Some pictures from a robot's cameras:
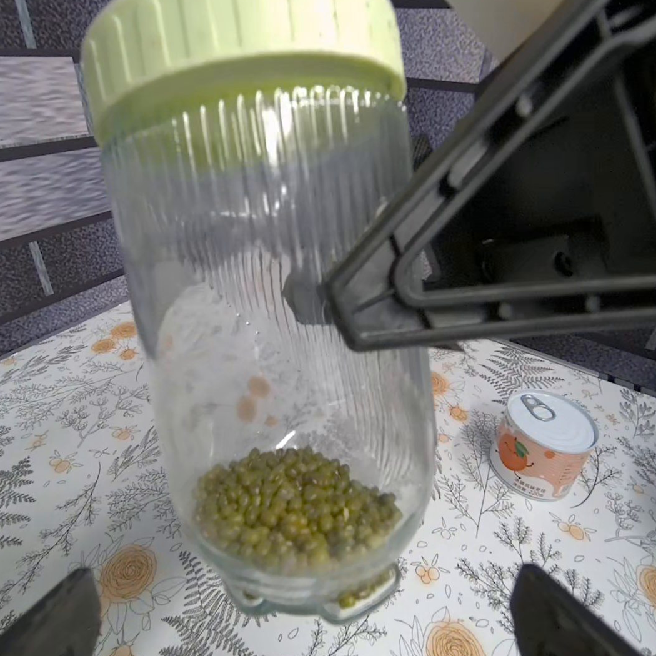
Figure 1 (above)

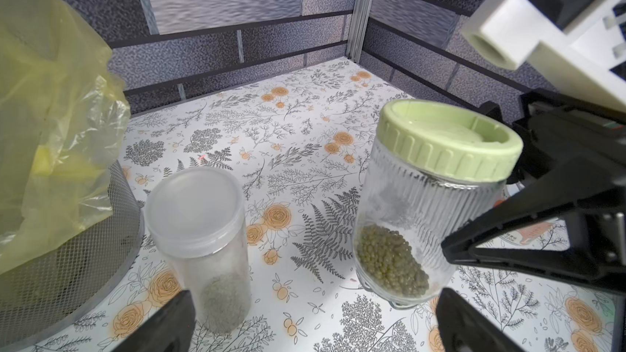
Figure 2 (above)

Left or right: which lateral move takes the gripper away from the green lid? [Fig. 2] Left.
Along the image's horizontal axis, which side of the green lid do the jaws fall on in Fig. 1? Right.
